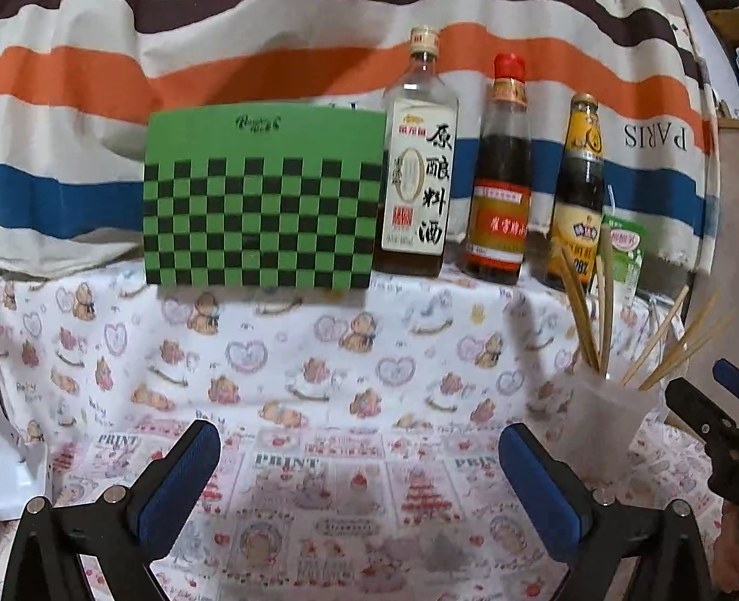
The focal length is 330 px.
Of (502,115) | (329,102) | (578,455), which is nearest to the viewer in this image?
(578,455)

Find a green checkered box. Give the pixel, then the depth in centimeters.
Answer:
[261,199], 21.0 centimeters

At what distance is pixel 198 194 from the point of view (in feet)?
0.66

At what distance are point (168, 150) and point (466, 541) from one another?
13.58 inches

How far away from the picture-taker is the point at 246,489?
20.9 centimetres

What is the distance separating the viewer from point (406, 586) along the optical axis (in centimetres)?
14.3

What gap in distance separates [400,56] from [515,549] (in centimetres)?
48.5

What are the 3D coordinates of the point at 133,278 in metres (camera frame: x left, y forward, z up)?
(0.200, 0.230, 0.023)

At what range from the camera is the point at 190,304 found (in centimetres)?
24.3

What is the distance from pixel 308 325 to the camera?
0.872 ft

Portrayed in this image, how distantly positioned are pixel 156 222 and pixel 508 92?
344mm

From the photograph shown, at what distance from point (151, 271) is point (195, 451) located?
183 millimetres

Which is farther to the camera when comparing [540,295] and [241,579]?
[540,295]

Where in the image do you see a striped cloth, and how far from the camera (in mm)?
[304,64], 275 mm

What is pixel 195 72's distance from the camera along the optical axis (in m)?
0.22

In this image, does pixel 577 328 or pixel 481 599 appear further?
pixel 577 328

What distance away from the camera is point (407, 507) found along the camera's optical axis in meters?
0.21

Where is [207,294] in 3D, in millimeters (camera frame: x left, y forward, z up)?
(130, 245, 7)

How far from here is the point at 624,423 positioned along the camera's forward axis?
21.1 cm
